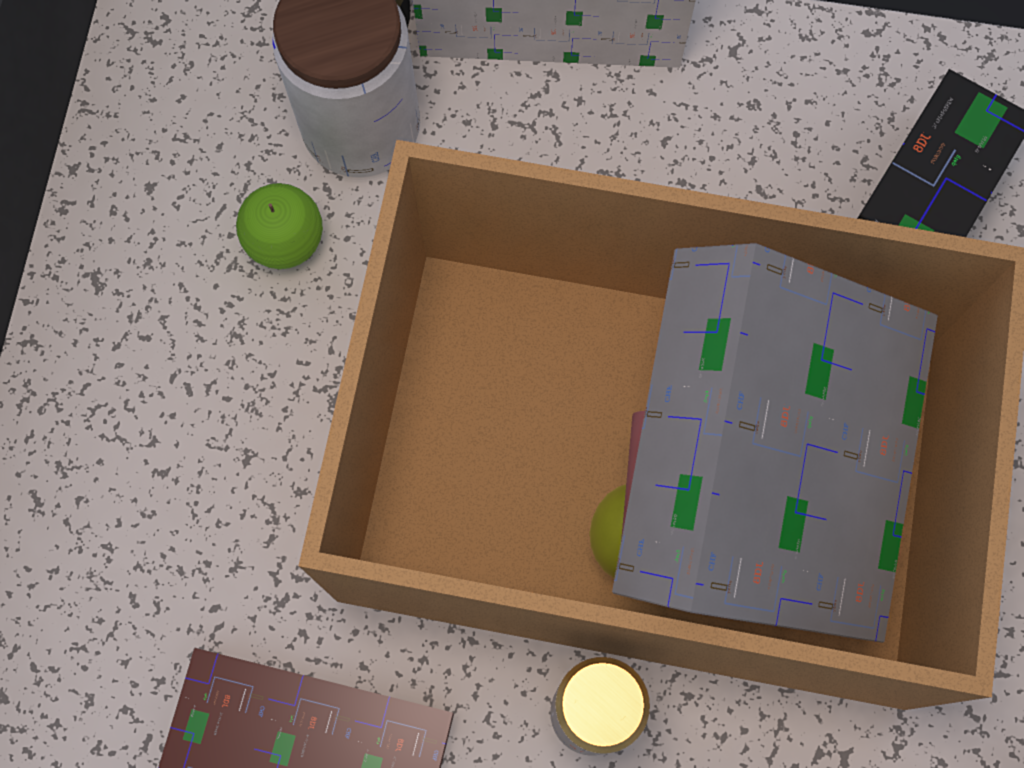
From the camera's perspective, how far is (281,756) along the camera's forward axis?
86.9 centimetres

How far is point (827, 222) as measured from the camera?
807 mm

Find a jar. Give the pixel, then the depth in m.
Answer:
(348, 80), 0.863 m

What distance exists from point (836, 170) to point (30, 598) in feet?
2.095

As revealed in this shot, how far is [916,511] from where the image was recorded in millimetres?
922

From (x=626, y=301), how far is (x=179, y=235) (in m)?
0.324

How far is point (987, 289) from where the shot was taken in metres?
0.848

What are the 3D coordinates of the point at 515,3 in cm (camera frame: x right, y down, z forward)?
(0.2, -26.3, 94.8)

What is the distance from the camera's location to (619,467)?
0.938 metres

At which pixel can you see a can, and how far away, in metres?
[600,707], 0.768 metres

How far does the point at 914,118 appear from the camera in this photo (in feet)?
3.318

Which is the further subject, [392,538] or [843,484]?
[392,538]

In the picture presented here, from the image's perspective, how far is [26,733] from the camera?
895 millimetres

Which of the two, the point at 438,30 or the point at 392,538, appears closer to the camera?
the point at 392,538

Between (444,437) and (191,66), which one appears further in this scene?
(191,66)

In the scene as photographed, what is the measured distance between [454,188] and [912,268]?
28.5 cm

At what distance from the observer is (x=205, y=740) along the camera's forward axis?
0.872 m

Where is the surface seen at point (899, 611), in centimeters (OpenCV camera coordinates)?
(25.7, 15.1, 91.1)

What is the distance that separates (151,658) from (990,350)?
1.863ft
